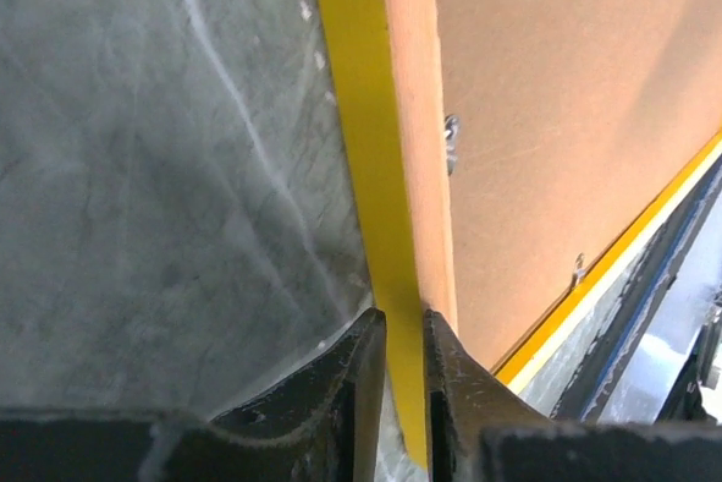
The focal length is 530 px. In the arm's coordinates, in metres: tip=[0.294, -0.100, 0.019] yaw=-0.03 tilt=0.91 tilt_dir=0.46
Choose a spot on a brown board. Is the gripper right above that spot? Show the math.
Brown board: pixel (593, 44)
Going straight down, the gripper lands at: (397, 313)
Gap right in the picture ≈ 0.110 m
Gap up in the picture ≈ 0.062 m
Picture right, in the arm's axes = (cos(yaw), sin(yaw)) = (cos(-0.03), sin(-0.03)) = (1.000, -0.030)
Picture up, in the arm's axes = (-sin(yaw), cos(yaw)) = (0.030, 1.000)
Move = gap right × picture right + gap up × picture up = 0.110 × (1.000, -0.030) + 0.062 × (0.030, 1.000) = (0.112, 0.059) m
New position = tip + move = (0.294, -0.100) + (0.112, 0.059) = (0.406, -0.041) m
Length of the move = √(0.112² + 0.059²) = 0.127 m
Lined up (within 0.02 m)? 0.127 ≥ 0.02, so no
